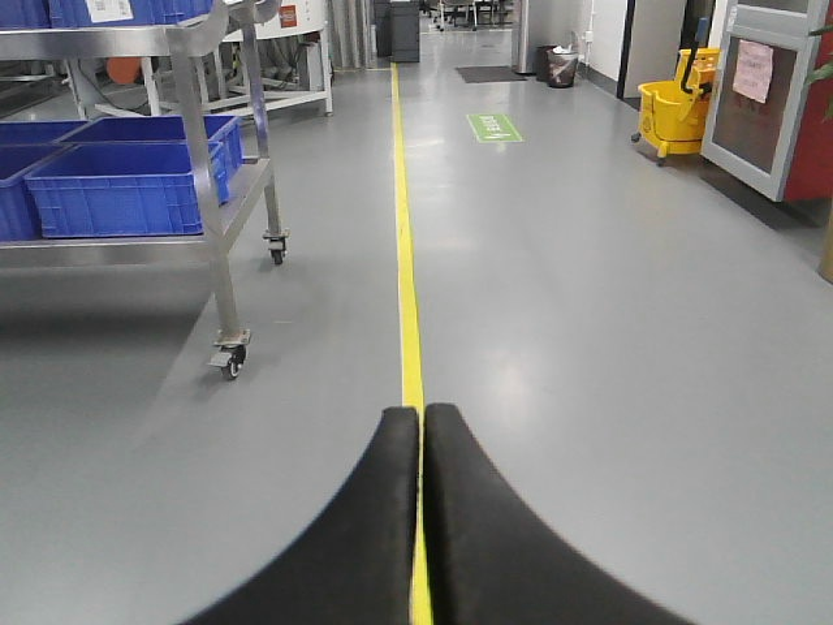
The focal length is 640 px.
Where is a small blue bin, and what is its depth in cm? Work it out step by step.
Location: (102, 189)
Opposite edges: (32, 192), (194, 187)
Size in the image = √((194 - 32)² + (192 - 187)²) = 162 px
Physical size ≈ 40.2 cm
Depth = focal length · physical size / size in the image = 640 · 40.2 / 162 = 158.8 cm
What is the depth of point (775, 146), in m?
2.562
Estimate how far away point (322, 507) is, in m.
1.335
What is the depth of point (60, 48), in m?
1.398
